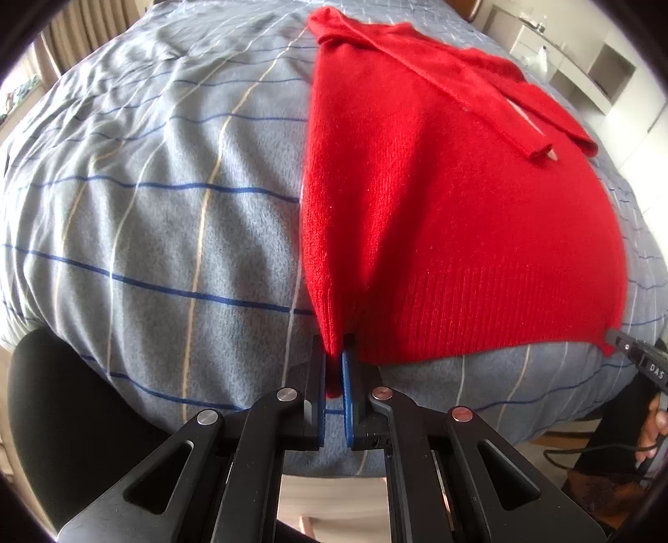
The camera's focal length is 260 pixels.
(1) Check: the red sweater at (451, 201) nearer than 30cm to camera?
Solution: yes
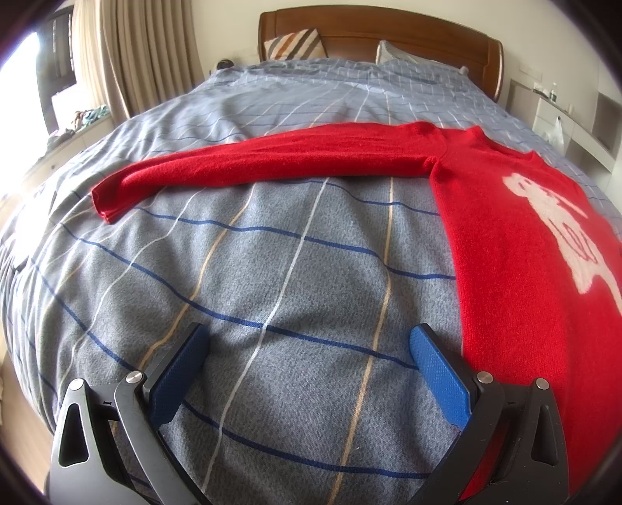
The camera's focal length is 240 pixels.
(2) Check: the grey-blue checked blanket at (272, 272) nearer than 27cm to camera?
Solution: yes
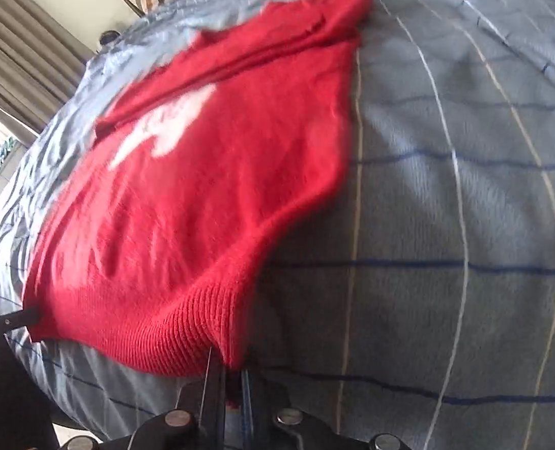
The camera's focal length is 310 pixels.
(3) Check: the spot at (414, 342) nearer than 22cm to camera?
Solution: yes
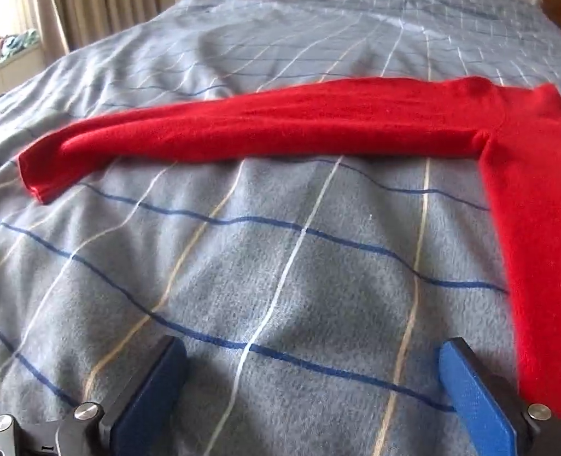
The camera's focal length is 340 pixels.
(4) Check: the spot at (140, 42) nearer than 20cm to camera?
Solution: no
